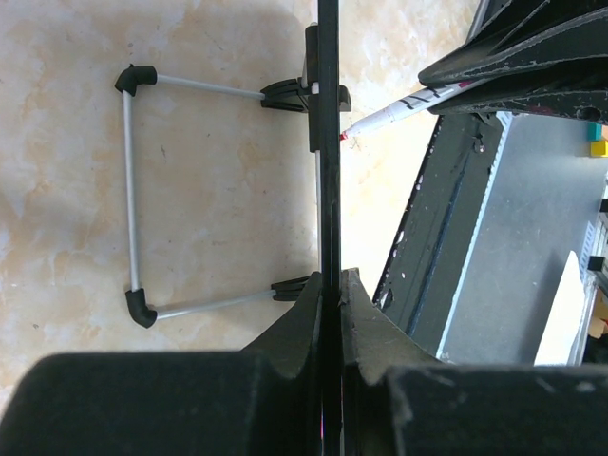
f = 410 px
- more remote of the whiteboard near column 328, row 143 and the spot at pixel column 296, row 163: the spot at pixel column 296, row 163
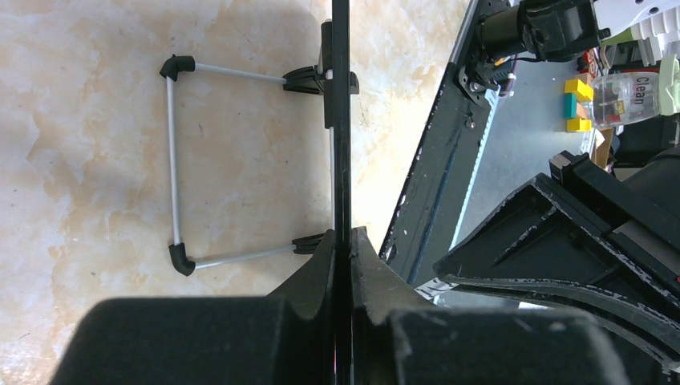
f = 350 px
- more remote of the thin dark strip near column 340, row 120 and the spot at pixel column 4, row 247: the spot at pixel column 4, row 247
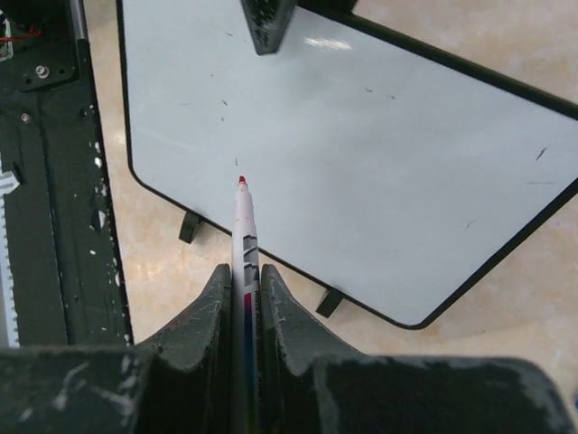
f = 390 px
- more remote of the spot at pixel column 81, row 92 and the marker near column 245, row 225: the spot at pixel column 81, row 92
